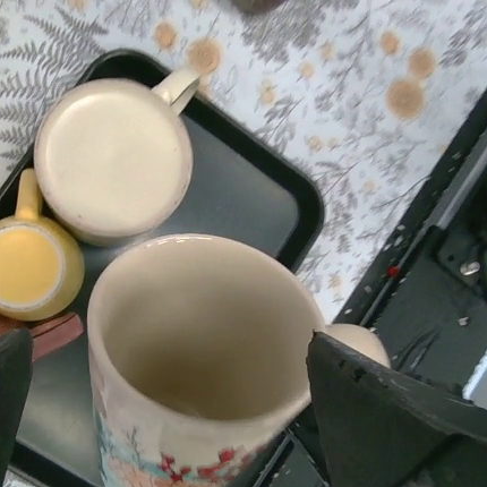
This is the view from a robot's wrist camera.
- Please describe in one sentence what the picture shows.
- The picture shows a large cream mug with a colourful printed design between dark gripper fingers, near a dark tray holding upside-down cream and yellow mugs on a floral-patterned surface.
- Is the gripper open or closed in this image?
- The gripper is open.
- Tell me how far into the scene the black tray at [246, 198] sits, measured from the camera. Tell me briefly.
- Close to 442 mm.
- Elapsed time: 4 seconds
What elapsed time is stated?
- The stated elapsed time is 4 seconds.
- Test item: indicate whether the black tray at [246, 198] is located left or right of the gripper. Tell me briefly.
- Right, no doubt.
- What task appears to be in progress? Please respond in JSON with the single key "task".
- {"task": "picking up or placing a mug at a tray"}
